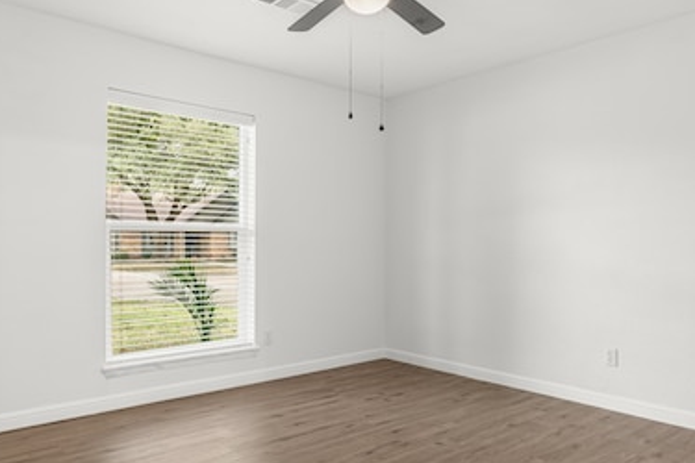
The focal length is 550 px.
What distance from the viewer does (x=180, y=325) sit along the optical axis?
14.4 ft

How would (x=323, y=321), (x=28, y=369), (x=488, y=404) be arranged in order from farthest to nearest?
(x=323, y=321) → (x=488, y=404) → (x=28, y=369)

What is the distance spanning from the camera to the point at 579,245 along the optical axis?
4.40 metres

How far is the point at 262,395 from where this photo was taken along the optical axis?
4358 millimetres

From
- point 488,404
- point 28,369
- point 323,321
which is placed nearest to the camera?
point 28,369

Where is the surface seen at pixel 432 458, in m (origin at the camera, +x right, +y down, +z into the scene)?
(0.48, 1.30, 3.09)

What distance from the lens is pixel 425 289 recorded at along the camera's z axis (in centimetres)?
552

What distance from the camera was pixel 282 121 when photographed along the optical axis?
5.08 m

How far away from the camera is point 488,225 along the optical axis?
16.5 ft

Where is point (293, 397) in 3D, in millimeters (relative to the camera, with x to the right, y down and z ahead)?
(-434, 1334, 4313)

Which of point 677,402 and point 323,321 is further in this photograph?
point 323,321

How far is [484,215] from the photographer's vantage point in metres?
5.06

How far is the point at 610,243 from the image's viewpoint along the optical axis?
4223mm

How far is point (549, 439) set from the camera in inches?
135

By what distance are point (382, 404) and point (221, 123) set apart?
2652 millimetres

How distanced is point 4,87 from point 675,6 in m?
4.36

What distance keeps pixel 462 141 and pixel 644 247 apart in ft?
6.16

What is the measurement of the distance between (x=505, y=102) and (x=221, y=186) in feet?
8.39

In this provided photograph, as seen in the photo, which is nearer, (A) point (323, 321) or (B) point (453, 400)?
(B) point (453, 400)

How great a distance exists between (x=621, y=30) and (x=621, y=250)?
159cm

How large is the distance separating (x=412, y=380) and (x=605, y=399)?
156cm

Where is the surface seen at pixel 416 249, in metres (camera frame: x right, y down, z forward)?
(0.69, 0.19, 5.63)

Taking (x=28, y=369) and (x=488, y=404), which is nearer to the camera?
(x=28, y=369)
